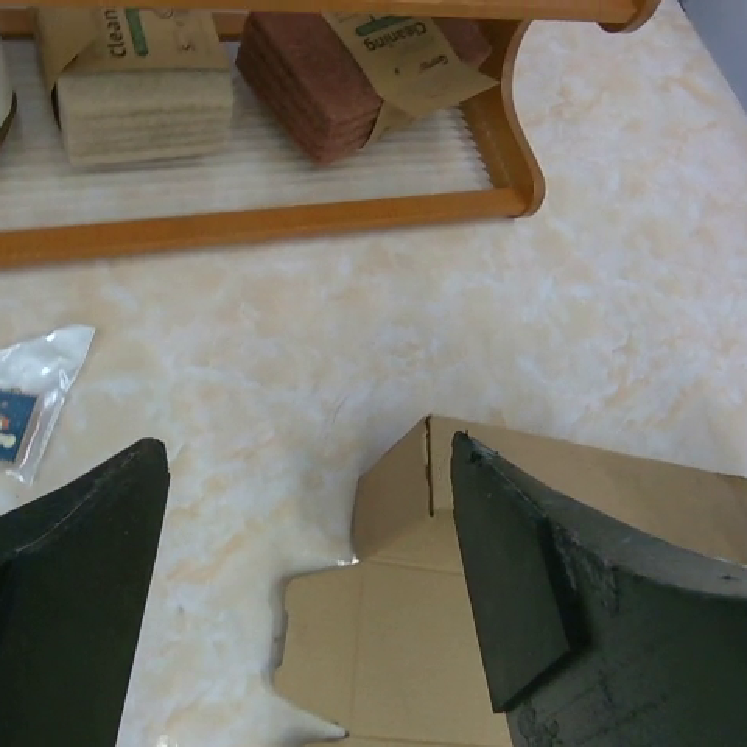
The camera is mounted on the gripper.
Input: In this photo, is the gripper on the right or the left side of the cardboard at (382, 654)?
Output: left
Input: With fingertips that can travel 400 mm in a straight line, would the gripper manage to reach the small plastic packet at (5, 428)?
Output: yes
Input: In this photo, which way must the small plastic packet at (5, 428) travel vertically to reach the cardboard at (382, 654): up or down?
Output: down
